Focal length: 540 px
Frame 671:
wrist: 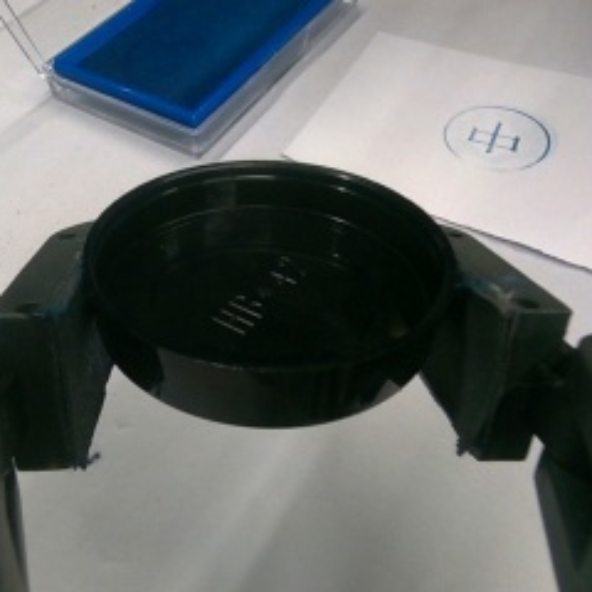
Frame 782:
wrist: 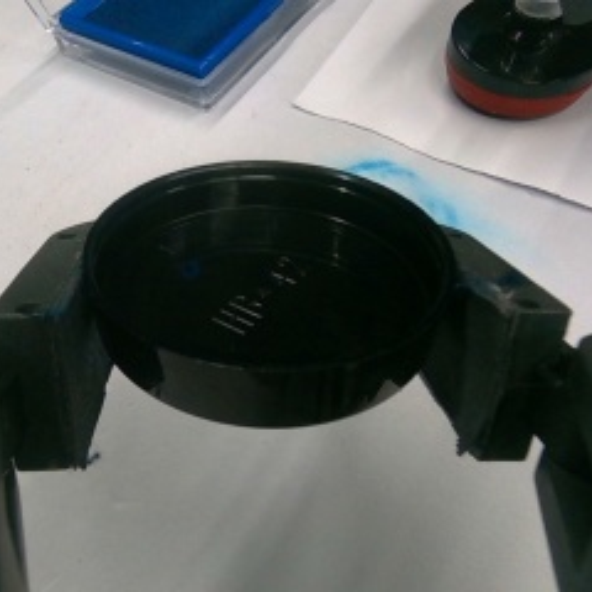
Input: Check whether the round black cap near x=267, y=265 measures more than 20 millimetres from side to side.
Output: yes
